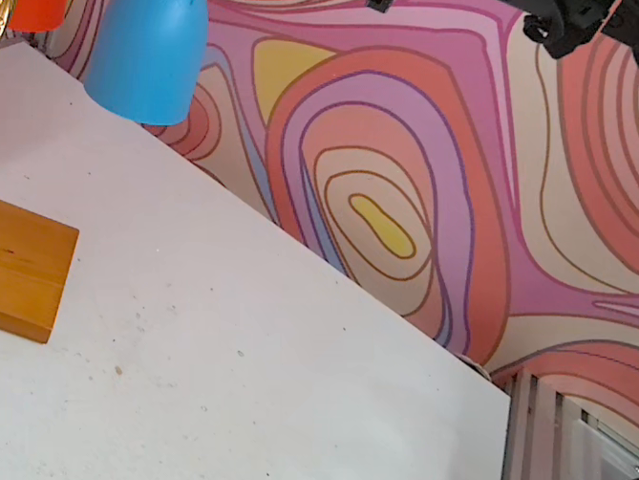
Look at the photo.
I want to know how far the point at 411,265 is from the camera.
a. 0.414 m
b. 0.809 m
b
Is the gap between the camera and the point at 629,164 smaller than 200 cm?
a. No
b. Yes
b
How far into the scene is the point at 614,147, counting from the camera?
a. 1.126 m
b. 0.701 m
b
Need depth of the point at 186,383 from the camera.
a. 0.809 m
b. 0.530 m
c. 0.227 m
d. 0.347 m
b
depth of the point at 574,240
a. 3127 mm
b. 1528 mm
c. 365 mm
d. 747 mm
d
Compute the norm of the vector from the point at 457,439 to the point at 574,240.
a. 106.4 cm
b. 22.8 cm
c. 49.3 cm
b
